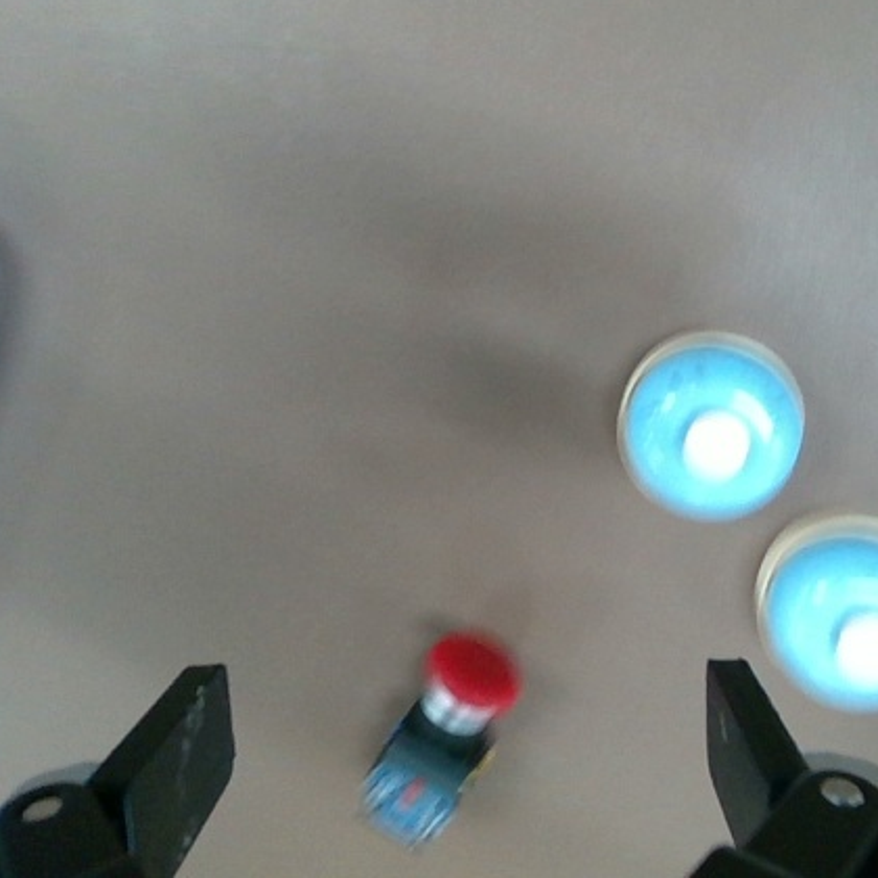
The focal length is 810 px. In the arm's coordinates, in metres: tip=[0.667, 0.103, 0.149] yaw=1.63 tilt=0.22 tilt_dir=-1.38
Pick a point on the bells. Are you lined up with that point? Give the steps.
Bells: pixel (711, 427)
Where the gripper would land: (573, 478)
Error right in the picture ≈ 0.050 m
Error up in the picture ≈ 0.031 m
Picture right, in the arm's axes = (cos(yaw), sin(yaw)) = (cos(1.63), sin(1.63)) = (-0.059, 0.998)
Picture up, in the arm's axes = (-sin(yaw), cos(yaw)) = (-0.998, -0.059)
Move = error right · picture right + error up · picture up = 0.050 · (-0.059, 0.998) + 0.031 · (-0.998, -0.059) = (-0.034, 0.048) m
New position = tip + move = (0.667, 0.103) + (-0.034, 0.048) = (0.633, 0.151) m
Length of the move = √((-0.034)² + 0.048²) = 0.059 m
Lined up (within 0.02 m)? 0.059 ≥ 0.02, so no
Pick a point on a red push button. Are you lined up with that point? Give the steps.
Red push button: pixel (444, 732)
Where the gripper would land: (573, 478)
Error right in the picture ≈ -0.046 m
Error up in the picture ≈ -0.094 m
Picture right, in the arm's axes = (cos(yaw), sin(yaw)) = (cos(1.63), sin(1.63)) = (-0.059, 0.998)
Picture up, in the arm's axes = (-sin(yaw), cos(yaw)) = (-0.998, -0.059)
Move = error right · picture right + error up · picture up = -0.046 · (-0.059, 0.998) + (-0.094) · (-0.998, -0.059) = (0.097, -0.040) m
New position = tip + move = (0.667, 0.103) + (0.097, -0.040) = (0.764, 0.063) m
Length of the move = √(0.097² + (-0.040)²) = 0.105 m
Lined up (within 0.02 m)? 0.105 ≥ 0.02, so no
